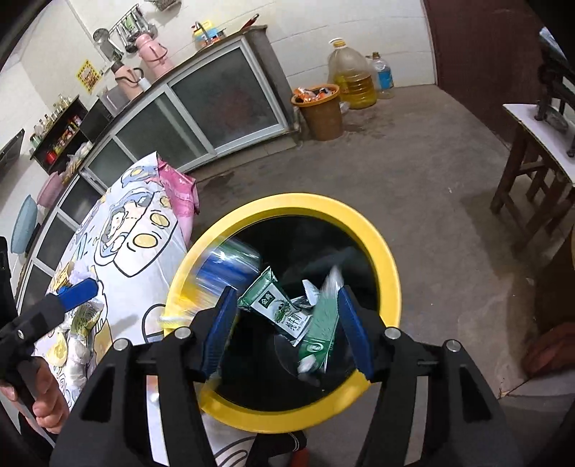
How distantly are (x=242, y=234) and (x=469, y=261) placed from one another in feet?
2.287

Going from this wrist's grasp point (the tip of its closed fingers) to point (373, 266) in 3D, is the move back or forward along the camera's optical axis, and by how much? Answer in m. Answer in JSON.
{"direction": "forward", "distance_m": 0.070}

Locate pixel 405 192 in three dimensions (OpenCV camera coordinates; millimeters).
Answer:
(466, -165, 776)

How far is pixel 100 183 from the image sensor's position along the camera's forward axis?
53.83 inches

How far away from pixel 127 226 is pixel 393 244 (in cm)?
74.8

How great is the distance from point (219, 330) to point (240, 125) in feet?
4.041

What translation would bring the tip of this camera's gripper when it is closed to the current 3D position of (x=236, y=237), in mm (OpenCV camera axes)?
(-72, -30, 174)

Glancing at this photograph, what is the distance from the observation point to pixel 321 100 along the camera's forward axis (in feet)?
3.044

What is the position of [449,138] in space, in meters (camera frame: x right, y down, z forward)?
(0.832, -0.488, 0.833)

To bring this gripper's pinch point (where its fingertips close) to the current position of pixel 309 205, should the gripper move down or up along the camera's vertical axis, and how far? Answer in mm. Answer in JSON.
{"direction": "up", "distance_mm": 69}

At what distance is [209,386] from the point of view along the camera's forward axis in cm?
18.1

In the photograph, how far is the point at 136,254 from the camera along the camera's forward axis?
0.294 metres

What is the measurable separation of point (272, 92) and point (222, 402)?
1.141 meters

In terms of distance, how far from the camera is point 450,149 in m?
0.794

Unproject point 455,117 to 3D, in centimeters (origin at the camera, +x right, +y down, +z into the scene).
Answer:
(100.6, -69.8, 89.6)

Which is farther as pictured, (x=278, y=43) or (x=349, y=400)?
(x=278, y=43)

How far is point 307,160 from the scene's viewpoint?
1104mm

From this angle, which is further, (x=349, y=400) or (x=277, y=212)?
(x=277, y=212)

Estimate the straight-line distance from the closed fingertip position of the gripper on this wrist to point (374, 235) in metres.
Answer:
0.116

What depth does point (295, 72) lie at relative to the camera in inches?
49.66

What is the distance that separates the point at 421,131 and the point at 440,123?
16.4cm

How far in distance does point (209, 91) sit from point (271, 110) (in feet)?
1.150

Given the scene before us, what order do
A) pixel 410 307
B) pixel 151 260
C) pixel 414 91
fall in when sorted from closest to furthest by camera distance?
pixel 151 260, pixel 410 307, pixel 414 91

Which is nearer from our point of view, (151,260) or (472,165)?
(151,260)

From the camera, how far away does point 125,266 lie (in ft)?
0.890

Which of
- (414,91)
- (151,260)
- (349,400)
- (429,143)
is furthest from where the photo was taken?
(414,91)

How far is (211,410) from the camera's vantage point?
0.497ft
